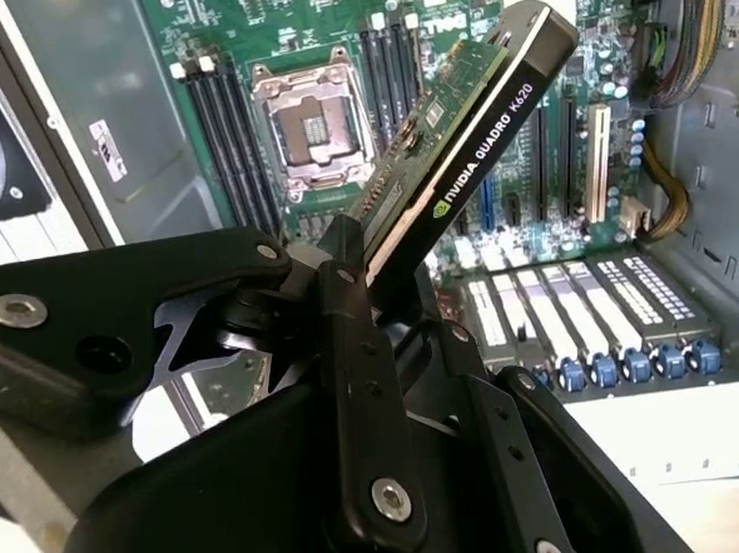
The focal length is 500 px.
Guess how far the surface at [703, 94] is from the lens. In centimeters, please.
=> 29.7 centimetres
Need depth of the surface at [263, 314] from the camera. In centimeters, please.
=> 10.5 centimetres
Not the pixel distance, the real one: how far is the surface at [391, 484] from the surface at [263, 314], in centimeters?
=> 5.1 centimetres
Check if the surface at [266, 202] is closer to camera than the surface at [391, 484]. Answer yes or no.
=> No
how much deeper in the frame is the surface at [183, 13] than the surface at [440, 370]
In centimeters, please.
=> 20.9 centimetres
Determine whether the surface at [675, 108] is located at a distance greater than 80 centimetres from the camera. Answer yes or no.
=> No
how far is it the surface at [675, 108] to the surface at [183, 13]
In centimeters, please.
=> 32.7 centimetres
